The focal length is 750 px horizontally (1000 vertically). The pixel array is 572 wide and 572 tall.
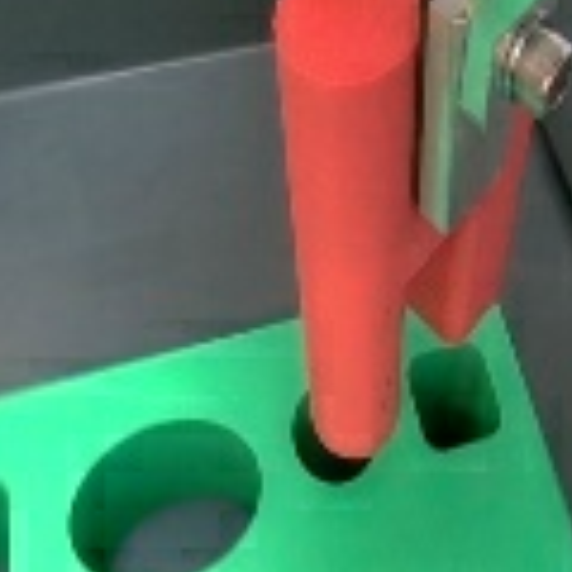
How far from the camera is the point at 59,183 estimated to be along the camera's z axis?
33.6cm

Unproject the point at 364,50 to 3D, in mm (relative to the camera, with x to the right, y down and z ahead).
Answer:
(12, -27, 114)

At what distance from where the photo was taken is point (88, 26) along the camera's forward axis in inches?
13.77

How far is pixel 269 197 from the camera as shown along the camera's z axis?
0.332 m

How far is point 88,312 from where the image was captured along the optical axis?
309mm

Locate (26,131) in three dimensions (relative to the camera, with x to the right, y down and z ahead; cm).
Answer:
(-11.7, -5.3, 34.9)

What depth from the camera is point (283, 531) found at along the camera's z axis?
0.219m

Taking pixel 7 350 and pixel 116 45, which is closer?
pixel 7 350

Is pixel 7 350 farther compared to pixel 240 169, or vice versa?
pixel 240 169

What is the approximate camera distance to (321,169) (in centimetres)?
12.5

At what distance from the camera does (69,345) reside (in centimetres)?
30.3

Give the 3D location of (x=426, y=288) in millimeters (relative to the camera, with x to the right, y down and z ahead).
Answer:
(36, 0, 187)

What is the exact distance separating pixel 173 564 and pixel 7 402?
70 mm

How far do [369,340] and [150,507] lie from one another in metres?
0.138

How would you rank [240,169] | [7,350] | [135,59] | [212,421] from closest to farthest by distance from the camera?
[212,421], [7,350], [240,169], [135,59]

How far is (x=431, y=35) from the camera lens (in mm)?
113

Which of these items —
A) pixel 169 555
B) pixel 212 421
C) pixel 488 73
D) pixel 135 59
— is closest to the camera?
pixel 488 73

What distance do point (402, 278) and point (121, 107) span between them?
0.780 feet

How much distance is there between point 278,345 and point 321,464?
34mm

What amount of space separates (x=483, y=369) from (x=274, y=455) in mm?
73

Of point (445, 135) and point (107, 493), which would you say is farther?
point (107, 493)

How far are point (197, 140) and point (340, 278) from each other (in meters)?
0.215

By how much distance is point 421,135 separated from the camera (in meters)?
0.124
